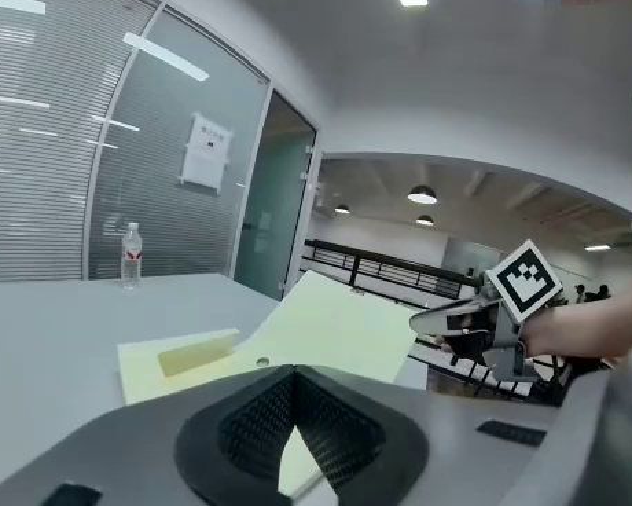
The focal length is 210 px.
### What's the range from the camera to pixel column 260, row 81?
59.4 inches.

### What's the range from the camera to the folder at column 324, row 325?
18.2 inches.

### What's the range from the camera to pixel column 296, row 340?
17.7 inches.

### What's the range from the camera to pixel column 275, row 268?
102.2 inches.

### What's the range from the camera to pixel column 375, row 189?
192.3 inches.

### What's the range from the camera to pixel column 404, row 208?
189.9 inches.

